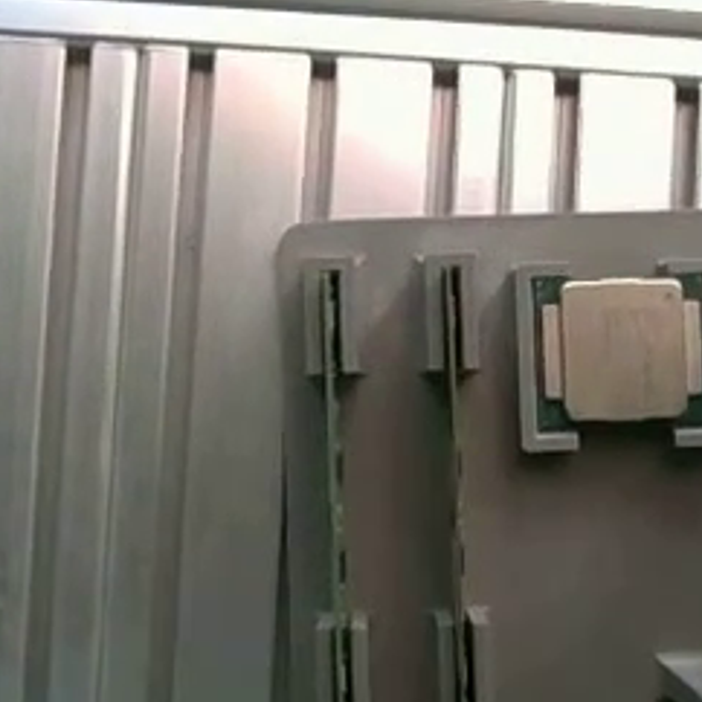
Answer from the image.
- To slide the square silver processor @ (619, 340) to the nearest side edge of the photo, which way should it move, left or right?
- Right
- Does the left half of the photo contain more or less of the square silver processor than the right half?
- Less
